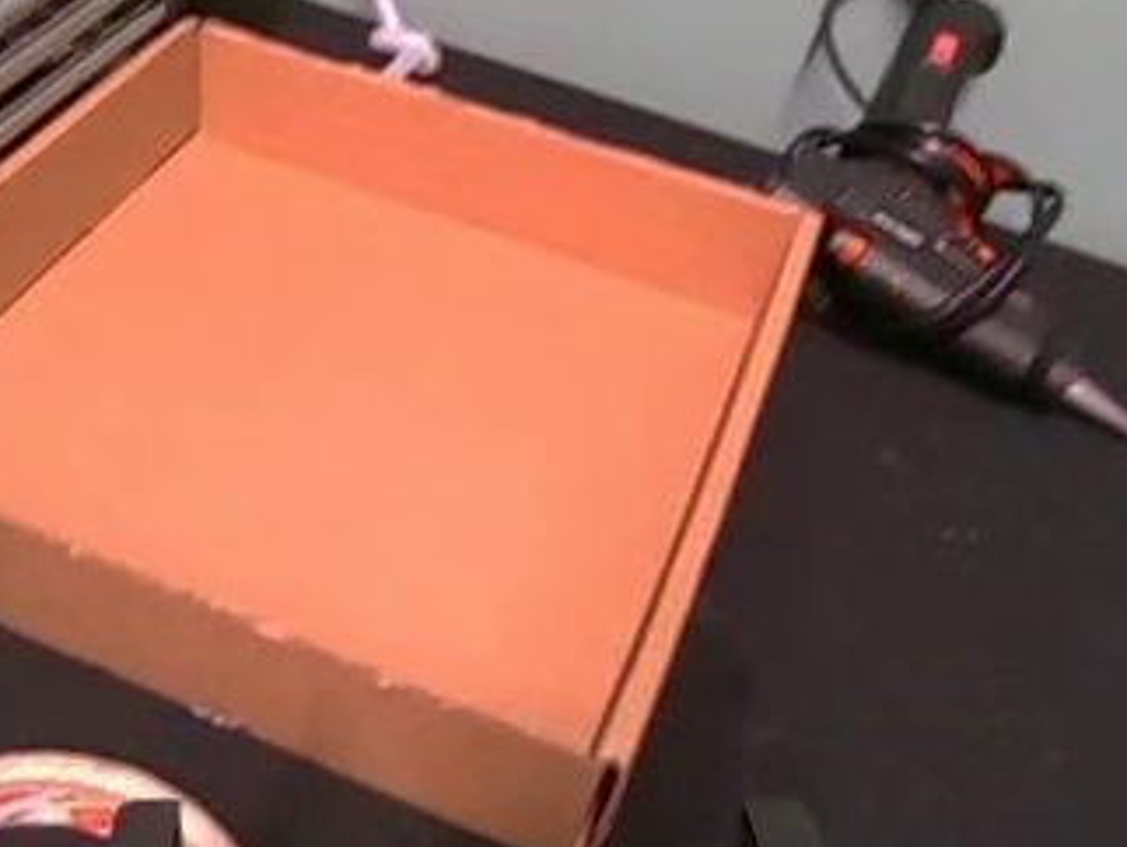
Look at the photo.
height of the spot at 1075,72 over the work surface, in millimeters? roughly 50mm
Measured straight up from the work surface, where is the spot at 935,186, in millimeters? roughly 41mm
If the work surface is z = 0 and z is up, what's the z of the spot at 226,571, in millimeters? roughly 0mm
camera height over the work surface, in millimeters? roughly 244mm
